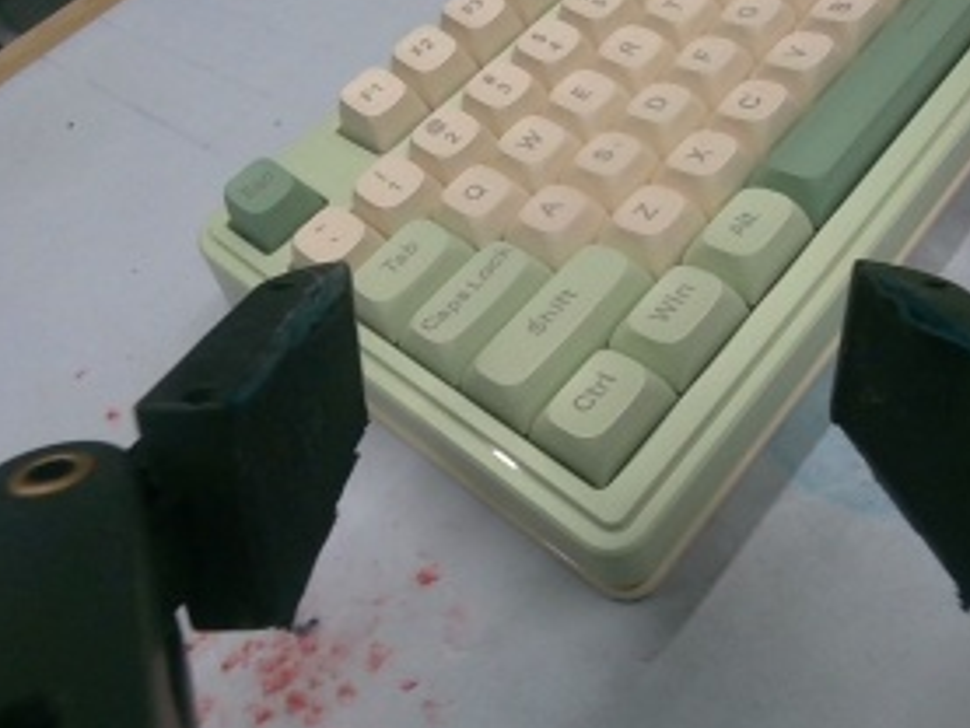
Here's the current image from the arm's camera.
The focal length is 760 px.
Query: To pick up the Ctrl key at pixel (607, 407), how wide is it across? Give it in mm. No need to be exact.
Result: 22mm
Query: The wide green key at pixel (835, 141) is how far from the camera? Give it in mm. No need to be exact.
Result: 157mm
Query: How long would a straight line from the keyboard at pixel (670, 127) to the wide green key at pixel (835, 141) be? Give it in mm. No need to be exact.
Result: 35mm
